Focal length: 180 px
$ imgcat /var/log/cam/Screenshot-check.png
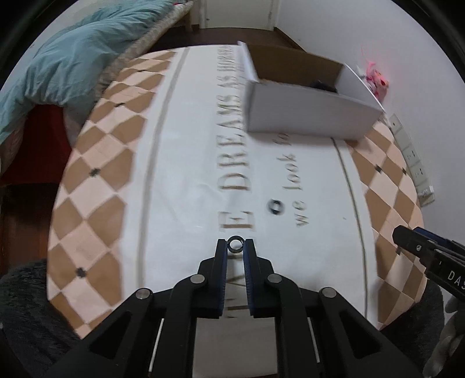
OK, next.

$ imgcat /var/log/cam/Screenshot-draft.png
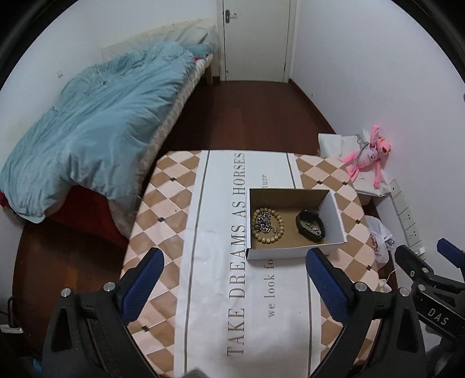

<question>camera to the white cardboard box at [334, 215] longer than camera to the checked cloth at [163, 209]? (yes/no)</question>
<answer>No</answer>
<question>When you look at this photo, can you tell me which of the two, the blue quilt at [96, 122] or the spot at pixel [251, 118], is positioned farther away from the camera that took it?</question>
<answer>The spot at pixel [251, 118]</answer>
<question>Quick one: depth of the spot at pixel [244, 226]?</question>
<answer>37 cm</answer>
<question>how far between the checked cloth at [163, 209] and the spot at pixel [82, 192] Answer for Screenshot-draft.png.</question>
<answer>29 cm</answer>
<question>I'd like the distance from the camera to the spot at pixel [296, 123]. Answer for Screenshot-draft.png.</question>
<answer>139 cm</answer>
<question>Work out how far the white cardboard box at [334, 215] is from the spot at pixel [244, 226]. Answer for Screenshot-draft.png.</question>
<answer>19 cm</answer>
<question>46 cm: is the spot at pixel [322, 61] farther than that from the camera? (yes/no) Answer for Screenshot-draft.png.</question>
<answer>Yes</answer>
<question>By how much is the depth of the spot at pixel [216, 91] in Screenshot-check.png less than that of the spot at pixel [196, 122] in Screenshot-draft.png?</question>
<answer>117 cm</answer>
